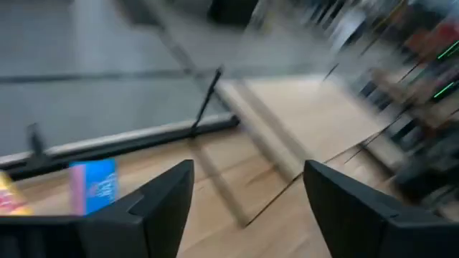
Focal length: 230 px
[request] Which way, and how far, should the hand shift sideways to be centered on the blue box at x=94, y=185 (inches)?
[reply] 5.7 inches left
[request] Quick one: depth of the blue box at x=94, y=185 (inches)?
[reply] around 8.9 inches
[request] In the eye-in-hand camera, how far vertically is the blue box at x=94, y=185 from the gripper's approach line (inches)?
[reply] 2.8 inches down
